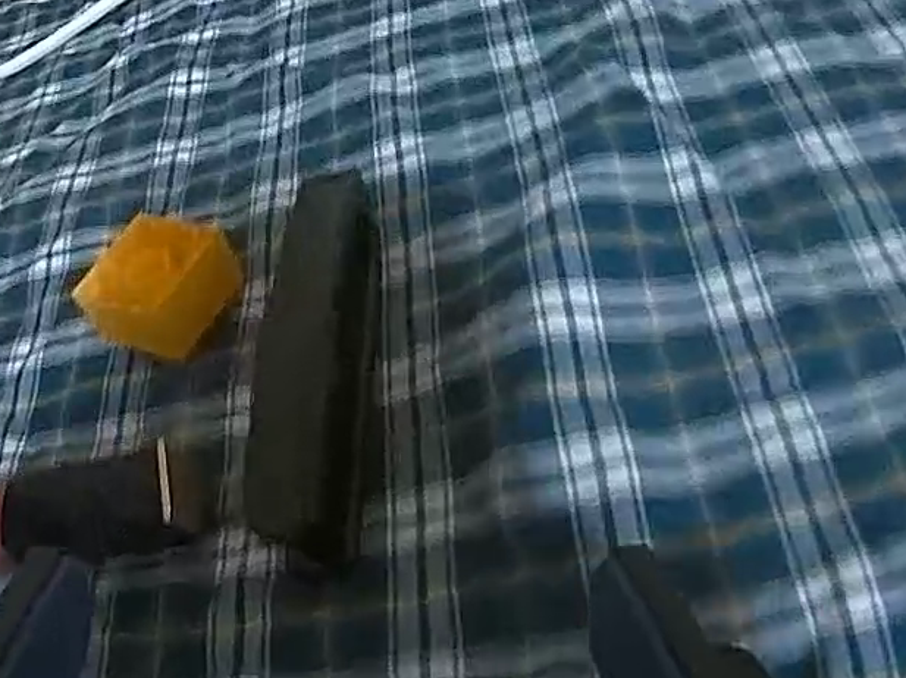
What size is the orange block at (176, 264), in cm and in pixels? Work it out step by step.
Real size ≈ 4.0 cm
Edges: (115, 342), (210, 223)
Size in pixels = √((210 - 115)² + (342 - 223)²) = 152 px
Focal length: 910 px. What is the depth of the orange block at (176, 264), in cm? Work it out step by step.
Distance from the camera = focal length × real size / size in pixels = 910 × 4.0 / 152 = 23.9 cm
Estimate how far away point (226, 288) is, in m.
0.236
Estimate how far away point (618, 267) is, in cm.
19.9
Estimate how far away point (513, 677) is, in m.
0.153
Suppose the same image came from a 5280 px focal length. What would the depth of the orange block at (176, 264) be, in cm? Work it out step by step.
Distance from the camera = focal length × real size / size in pixels = 5280 × 4.0 / 152 = 138.9 cm
